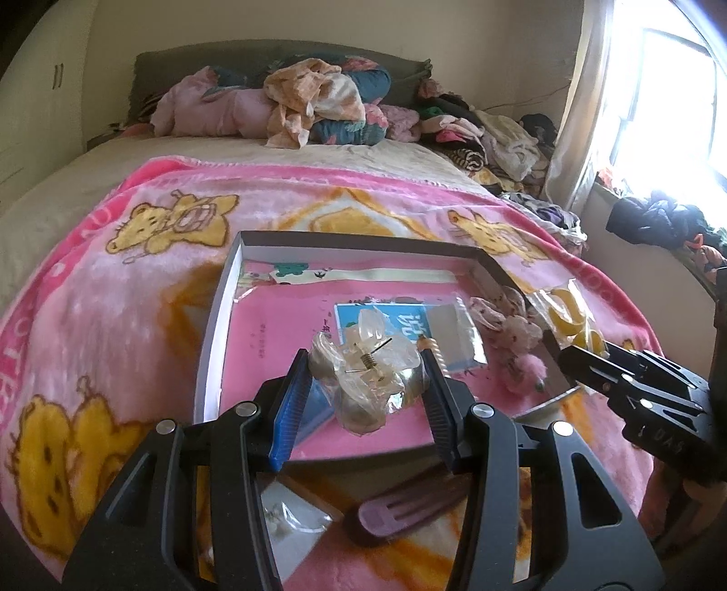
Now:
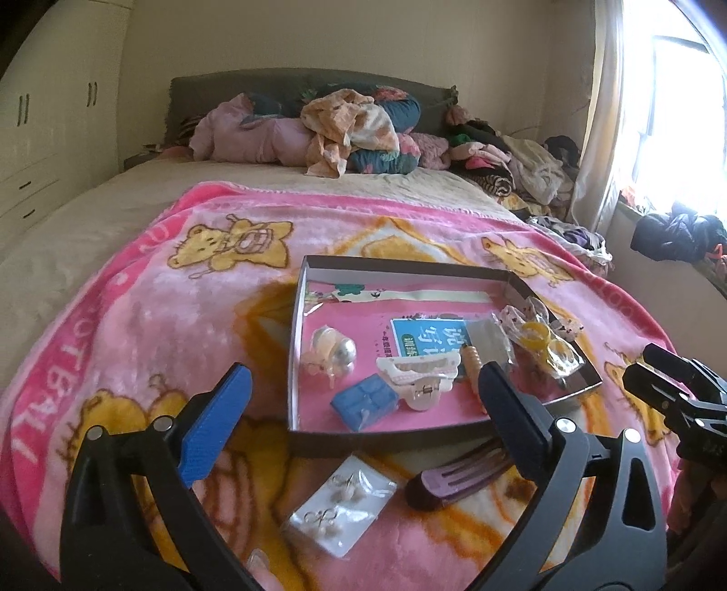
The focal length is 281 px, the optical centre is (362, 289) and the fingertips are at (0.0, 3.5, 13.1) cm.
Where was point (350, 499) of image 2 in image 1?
[273, 534]
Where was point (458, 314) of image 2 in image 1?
[417, 297]
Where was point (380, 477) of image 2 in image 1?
[311, 509]
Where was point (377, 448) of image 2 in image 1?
[308, 470]
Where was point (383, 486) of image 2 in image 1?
[314, 520]
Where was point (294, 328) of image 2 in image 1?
[214, 315]
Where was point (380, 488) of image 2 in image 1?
[309, 523]
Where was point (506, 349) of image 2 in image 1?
[472, 340]
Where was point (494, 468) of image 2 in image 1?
[453, 494]
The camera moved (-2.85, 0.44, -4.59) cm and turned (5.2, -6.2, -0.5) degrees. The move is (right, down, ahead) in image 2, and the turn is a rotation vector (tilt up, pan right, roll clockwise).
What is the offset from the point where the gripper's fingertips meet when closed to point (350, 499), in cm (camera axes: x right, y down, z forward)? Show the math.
In image 1: (273, 534)
Lens distortion: too large to triangulate
Depth by eye ≈ 13.3 cm
Right of the camera ≈ -0.7 cm
Down from the camera ≈ 12.6 cm
Offset = (right, down, depth) − fingertips = (-0.7, 12.6, 13.3) − (0.0, 3.5, 13.1) = (-0.7, 9.1, 0.2) cm
Between the fingers? no
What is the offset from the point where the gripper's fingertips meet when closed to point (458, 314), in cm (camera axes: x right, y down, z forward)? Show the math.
In image 1: (417, 297)
Lens distortion: too large to triangulate
Depth by eye ≈ 32.7 cm
Right of the camera ≈ 11.7 cm
Down from the camera ≈ 3.1 cm
Offset = (right, down, depth) − fingertips = (11.7, 3.1, 32.7) − (0.0, 3.5, 13.1) = (11.7, -0.4, 19.6) cm
Between the fingers? no
